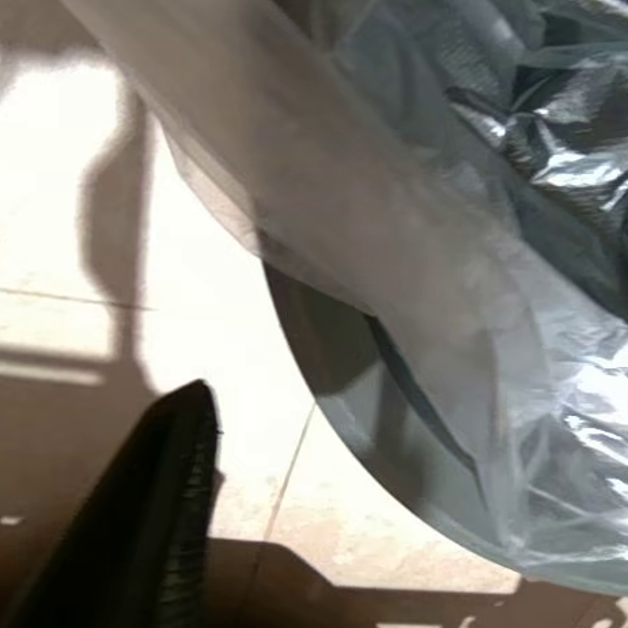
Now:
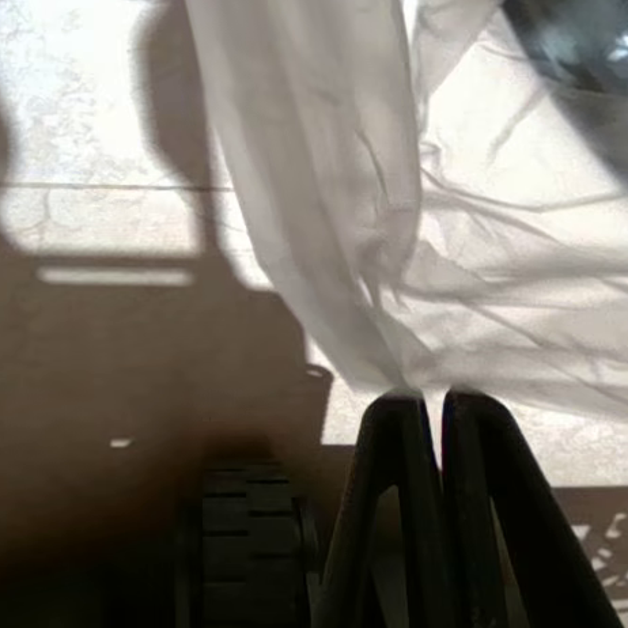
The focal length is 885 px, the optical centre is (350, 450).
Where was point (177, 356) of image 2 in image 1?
[79, 447]
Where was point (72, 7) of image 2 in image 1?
[32, 143]
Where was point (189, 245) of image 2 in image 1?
[106, 352]
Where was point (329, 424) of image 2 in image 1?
[216, 519]
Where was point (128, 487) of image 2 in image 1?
[10, 562]
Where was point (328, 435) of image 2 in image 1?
[214, 529]
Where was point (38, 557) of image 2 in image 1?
out of view
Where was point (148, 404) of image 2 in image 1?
[44, 487]
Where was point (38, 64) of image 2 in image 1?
out of view
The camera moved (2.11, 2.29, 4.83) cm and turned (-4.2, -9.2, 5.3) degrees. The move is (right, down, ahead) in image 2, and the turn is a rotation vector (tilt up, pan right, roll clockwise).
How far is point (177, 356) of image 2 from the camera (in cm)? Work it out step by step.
In image 1: (79, 447)
Lens distortion: small
With the camera's turn undone = (79, 447) rotated by (4.2, 9.2, -5.3) degrees = (226, 401)
Shift in x = 226 − 177 = 49 px
Pixels from centre = 226 − 350 = -124 px
Depth = (focal length × move right − pixels from centre × move ahead) / shift = (885 × 2.11 − (-124) × 4.83) / 49 = (1867.35 − (-598.92)) / 49 = 2466.27 / 49 = 50.3 cm
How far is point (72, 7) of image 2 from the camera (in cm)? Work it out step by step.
In image 1: (32, 143)
Lens distortion: small
With the camera's turn undone = (32, 143) rotated by (4.2, 9.2, -5.3) degrees = (150, 108)
Shift in y = 108 − 7 = 101 px
Pixels from centre = 108 − 450 = -342 px
Depth = (focal length × move down − pixels from centre × move ahead) / shift = (885 × 2.29 − (-342) × 4.83) / 101 = (2026.65 − (-1651.86)) / 101 = 3678.51 / 101 = 36.4 cm
